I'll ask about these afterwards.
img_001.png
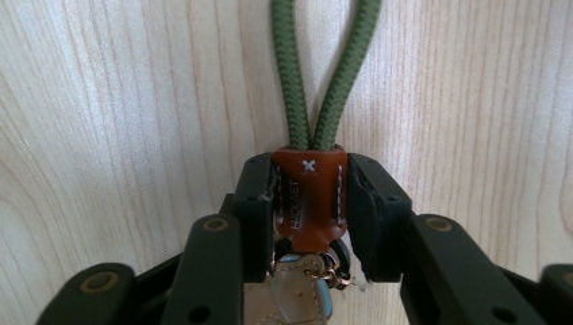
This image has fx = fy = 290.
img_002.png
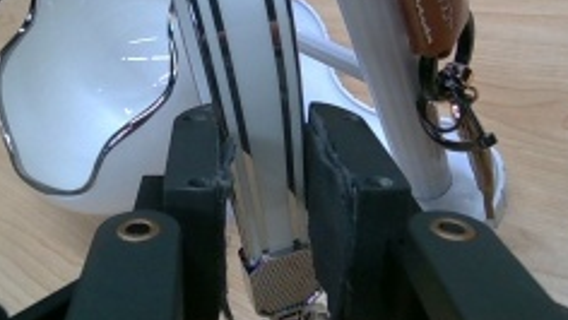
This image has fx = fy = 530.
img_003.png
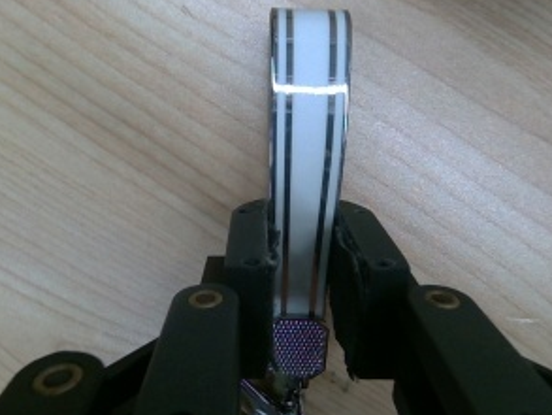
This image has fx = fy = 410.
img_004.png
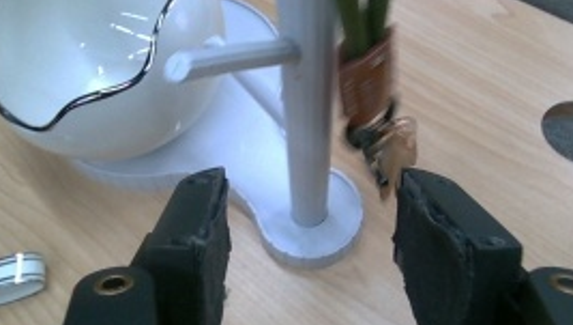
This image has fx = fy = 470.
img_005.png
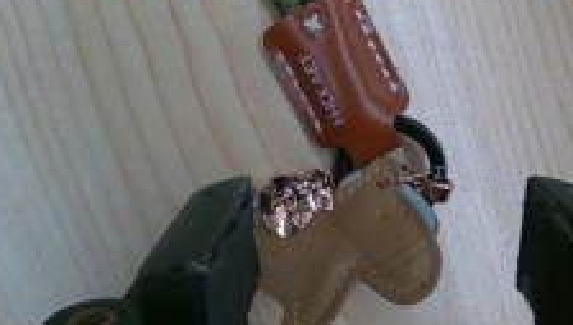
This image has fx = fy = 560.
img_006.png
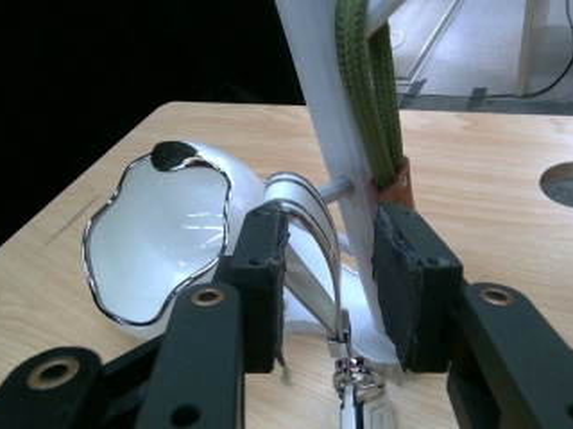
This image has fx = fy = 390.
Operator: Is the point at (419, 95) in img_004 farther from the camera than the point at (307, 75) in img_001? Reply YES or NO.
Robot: YES.
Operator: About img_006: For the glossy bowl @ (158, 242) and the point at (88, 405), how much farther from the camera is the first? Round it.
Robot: 10 in.
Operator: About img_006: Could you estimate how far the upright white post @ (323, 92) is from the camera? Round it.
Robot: 5 in.
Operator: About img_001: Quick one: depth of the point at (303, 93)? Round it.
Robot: 4 in.
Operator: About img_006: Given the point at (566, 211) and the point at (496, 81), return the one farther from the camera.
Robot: The point at (496, 81).
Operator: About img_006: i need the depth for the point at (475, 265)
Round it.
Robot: 10 in.
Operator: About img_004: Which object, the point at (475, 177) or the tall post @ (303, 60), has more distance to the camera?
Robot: The point at (475, 177).
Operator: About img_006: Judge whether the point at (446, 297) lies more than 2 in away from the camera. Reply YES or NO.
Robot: YES.
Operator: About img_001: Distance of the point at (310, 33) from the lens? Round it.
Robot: 4 in.
